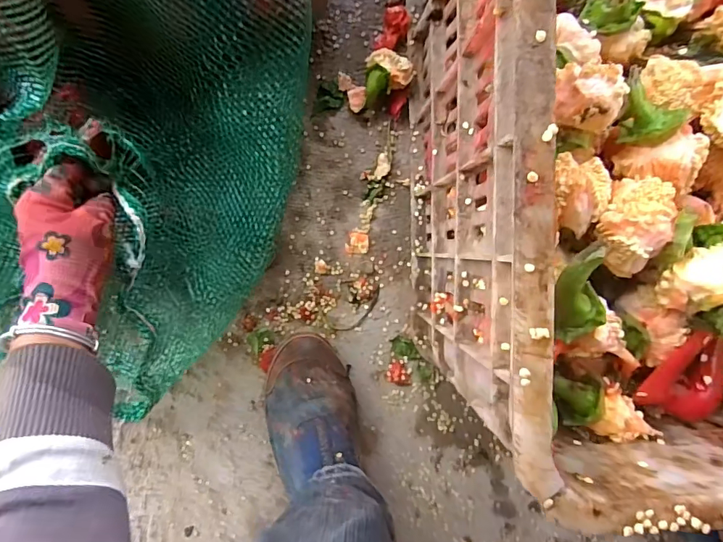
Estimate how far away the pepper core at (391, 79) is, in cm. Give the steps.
Opposite edges: (373, 51), (373, 107)
True size: about 5.6 cm
Size in pixels = 107 - 51 = 56 px
Focal length: about 440 px
Depth = focal length * true size / size in pixels = 440 * 5.6 / 56 = 44.0 cm
